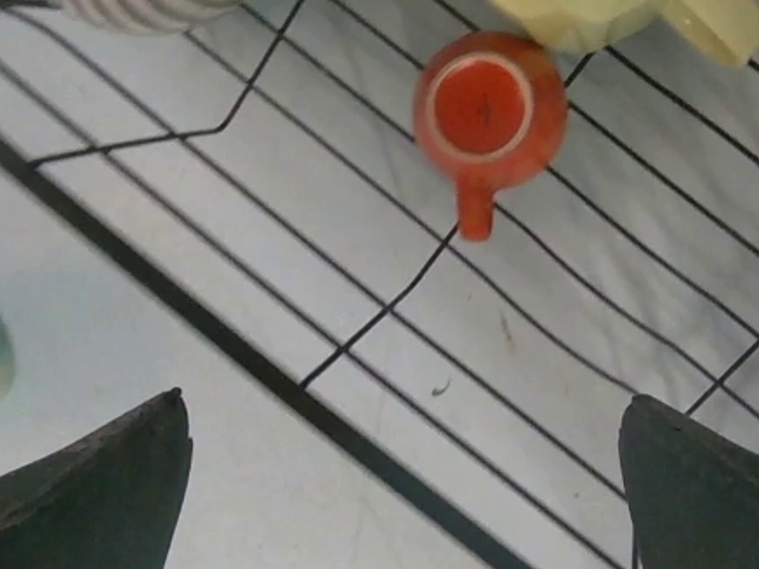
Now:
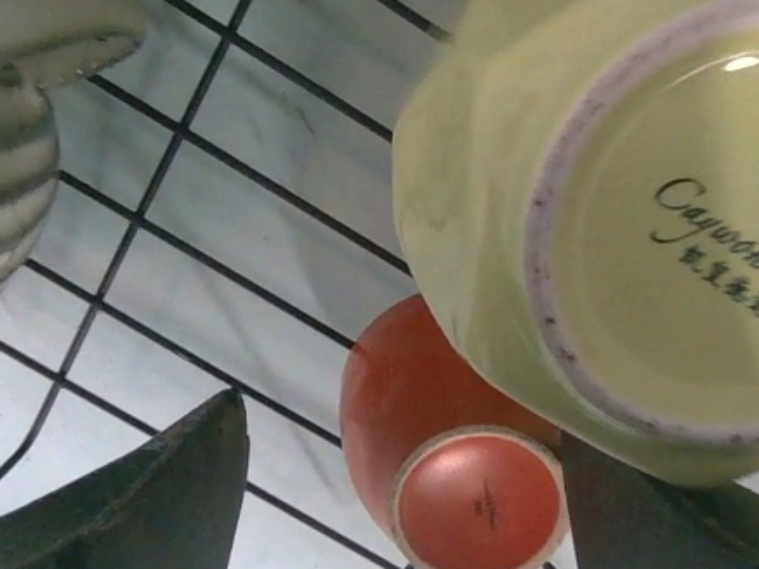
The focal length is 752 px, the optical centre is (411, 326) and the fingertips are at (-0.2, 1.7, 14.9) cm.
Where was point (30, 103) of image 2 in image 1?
out of view
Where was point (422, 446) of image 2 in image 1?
[453, 67]
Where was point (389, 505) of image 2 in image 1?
[429, 102]
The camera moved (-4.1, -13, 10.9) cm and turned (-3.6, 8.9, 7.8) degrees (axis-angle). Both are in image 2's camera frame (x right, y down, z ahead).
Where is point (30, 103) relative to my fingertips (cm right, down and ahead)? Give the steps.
Match in image 1: out of view, so can't triangulate
Depth by eye: about 15.8 cm
Right of the camera = (x - centre x) * depth / focal length = (30 - 411) * 15.8 / 752 = -8.0 cm
Down from the camera = (y - centre y) * depth / focal length = (103 - 326) * 15.8 / 752 = -4.7 cm
From the fingertips = (right, down, depth) - fingertips = (-8.0, -4.7, 15.8) - (-0.2, 1.7, 14.9) = (-7.8, -6.4, 0.9) cm
Between the fingers? no
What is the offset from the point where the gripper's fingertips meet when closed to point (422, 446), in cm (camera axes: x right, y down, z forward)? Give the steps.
Match in image 1: (453, 67)
Lens distortion: small
With the camera's turn undone = (453, 67) rotated by (3.6, -8.9, -7.8) degrees = (296, 16)
Disparity in y = 16 - 446 = -430 px
Pixels from centre = 16 - 326 = -310 px
Depth = (focal length * move down - pixels from centre * move ahead) / disparity = (752 * (-13) - (-310) * 10.9) / (-430) = (-9776 - (-3379)) / (-430) = -6397 / (-430) = 14.9 cm
Right of the camera = (x - centre x) * depth / focal length = (422 - 411) * 14.9 / 752 = 0.2 cm
Down from the camera = (y - centre y) * depth / focal length = (446 - 326) * 14.9 / 752 = 2.4 cm
From the fingertips = (right, down, depth) - fingertips = (0.2, 2.4, 14.9) - (-0.2, 1.7, 14.9) = (0.4, 0.7, 0.0) cm
Between the fingers? yes
